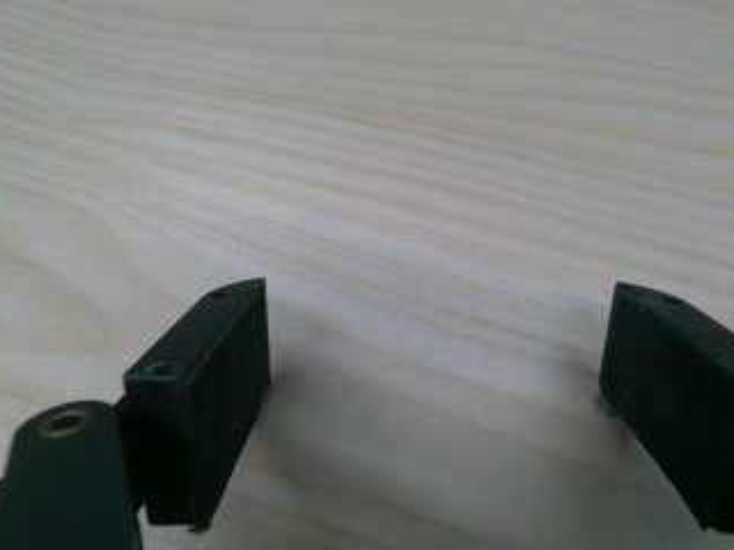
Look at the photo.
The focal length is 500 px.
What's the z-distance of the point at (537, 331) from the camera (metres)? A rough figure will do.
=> 0.11 m.
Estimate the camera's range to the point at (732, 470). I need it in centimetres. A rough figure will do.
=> 6 cm.
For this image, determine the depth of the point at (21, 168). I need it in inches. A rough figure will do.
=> 5 in.
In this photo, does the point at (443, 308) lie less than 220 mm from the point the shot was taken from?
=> Yes.
